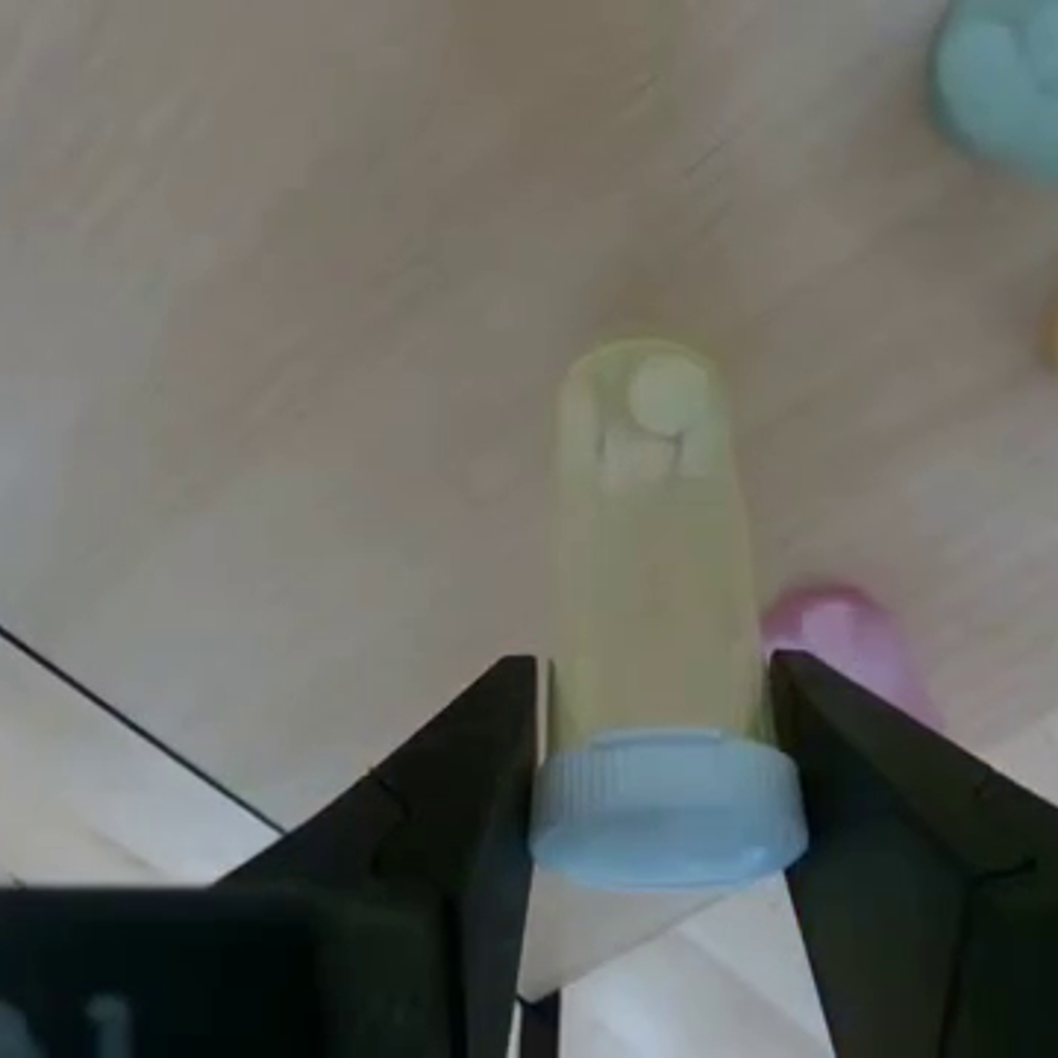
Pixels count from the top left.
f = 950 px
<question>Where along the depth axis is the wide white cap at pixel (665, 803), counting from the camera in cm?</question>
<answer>About 8 centimeters.</answer>
